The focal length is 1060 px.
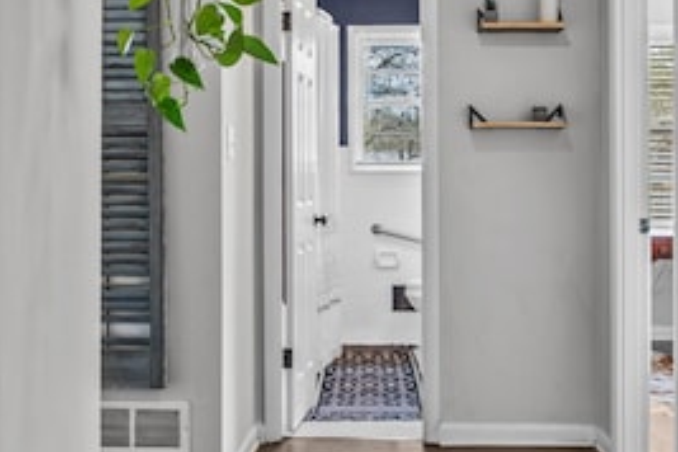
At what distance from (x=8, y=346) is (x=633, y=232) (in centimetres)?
305

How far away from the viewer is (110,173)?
379 centimetres

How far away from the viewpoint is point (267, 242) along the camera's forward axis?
4.70 m

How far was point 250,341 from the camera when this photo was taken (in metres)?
4.55

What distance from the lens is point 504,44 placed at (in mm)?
4643

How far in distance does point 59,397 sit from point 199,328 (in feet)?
5.80

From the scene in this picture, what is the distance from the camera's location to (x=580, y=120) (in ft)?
15.2

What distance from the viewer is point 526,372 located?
465 centimetres

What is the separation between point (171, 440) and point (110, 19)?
1.51m

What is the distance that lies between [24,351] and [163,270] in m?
1.94

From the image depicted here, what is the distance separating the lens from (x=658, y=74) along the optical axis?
7600 millimetres

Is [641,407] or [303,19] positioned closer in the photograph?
[641,407]

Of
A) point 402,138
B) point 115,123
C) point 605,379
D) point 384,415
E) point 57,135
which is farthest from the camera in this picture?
point 402,138

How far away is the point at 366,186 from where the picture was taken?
760 centimetres

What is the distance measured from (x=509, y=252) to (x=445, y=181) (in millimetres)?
419

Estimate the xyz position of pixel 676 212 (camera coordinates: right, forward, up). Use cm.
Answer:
(105, 331, 4)

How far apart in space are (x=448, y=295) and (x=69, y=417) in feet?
9.08

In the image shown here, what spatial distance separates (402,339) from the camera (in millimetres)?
7562

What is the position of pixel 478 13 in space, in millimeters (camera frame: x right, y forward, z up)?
(610, 4645, 924)

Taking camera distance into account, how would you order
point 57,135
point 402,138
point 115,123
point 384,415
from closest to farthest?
point 57,135
point 115,123
point 384,415
point 402,138

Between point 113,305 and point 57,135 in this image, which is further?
point 113,305

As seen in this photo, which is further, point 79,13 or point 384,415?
point 384,415

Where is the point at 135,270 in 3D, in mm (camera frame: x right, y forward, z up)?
(-726, 3776, -159)
